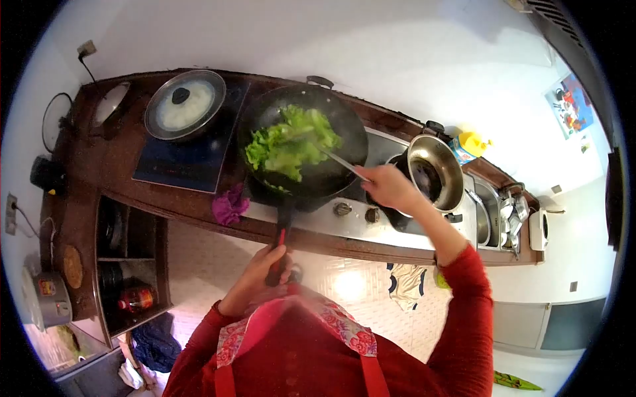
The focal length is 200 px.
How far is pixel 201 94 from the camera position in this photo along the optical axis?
483mm

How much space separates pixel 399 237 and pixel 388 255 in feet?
0.252

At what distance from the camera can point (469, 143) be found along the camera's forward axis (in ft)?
1.964

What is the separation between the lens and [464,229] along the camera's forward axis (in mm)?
714

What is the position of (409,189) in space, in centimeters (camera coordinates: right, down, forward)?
(16.0, -1.4, 30.1)

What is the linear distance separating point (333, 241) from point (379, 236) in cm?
15.1

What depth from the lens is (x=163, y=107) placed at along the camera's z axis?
0.450 m

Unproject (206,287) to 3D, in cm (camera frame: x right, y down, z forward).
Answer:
(-70.5, 60.8, 116.5)

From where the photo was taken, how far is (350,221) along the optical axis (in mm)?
621

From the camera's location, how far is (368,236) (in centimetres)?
63.5

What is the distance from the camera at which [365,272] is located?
4.494 feet

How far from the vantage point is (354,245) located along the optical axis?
25.21 inches

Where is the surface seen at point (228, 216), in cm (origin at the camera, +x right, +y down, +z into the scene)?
(-23.0, 5.2, 54.4)

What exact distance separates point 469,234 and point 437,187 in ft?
1.085

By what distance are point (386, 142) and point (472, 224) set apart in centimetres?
56.1

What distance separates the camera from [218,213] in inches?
21.38

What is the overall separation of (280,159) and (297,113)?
6.20 inches

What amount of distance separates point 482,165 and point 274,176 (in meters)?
1.169
